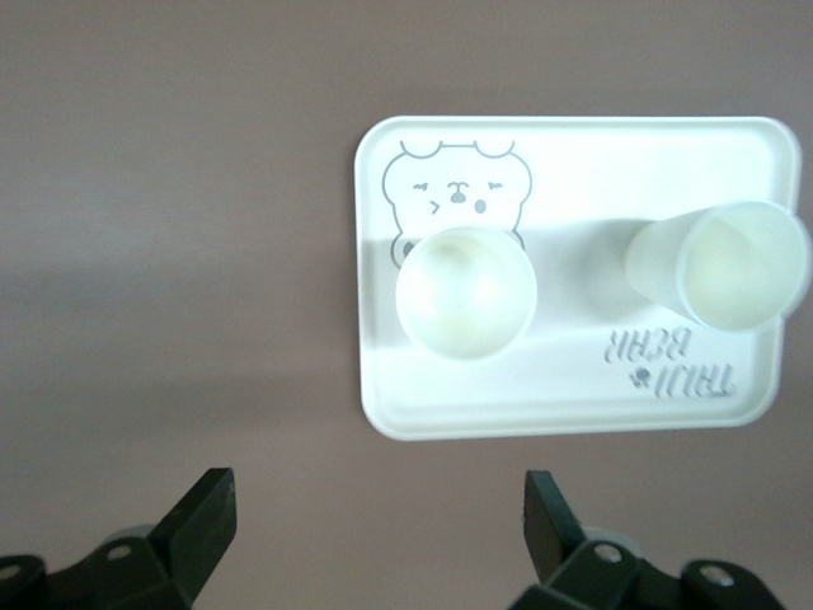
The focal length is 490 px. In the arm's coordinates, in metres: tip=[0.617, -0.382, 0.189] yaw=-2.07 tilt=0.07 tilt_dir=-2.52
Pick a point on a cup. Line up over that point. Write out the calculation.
Cup: pixel (727, 266)
Spot straight below the gripper: (379, 367)
Error right in the picture ≈ 0.226 m
Error up in the picture ≈ 0.068 m
Picture right, in the arm's axes = (cos(yaw), sin(yaw)) = (cos(-2.07), sin(-2.07)) = (-0.479, -0.878)
Picture up, in the arm's axes = (-sin(yaw), cos(yaw)) = (0.878, -0.479)
Move = error right × picture right + error up × picture up = 0.226 × (-0.479, -0.878) + 0.068 × (0.878, -0.479) = (-0.049, -0.231) m
New position = tip + move = (0.617, -0.382) + (-0.049, -0.231) = (0.568, -0.613) m
Length of the move = √((-0.049)² + (-0.231)²) = 0.236 m
Lined up before the move (within 0.02 m)? 0.236 ≥ 0.02, so no
